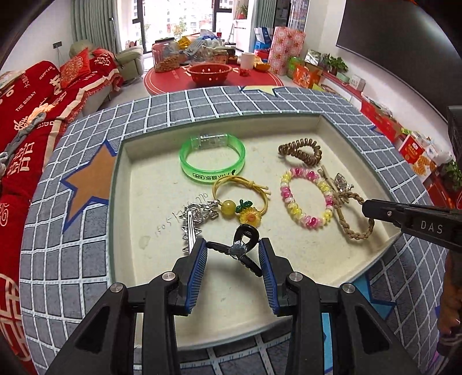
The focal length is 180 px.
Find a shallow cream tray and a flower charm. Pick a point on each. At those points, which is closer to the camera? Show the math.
Shallow cream tray: pixel (151, 189), depth ≈ 17.7 cm
Flower charm: pixel (251, 216), depth ≈ 15.5 cm
Compare the depths: 15.5 < 17.7
Closer: flower charm
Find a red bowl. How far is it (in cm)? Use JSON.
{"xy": [207, 73], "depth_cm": 53.4}
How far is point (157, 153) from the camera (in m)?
0.203
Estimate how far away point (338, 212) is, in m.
0.166
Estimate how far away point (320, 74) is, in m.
1.596
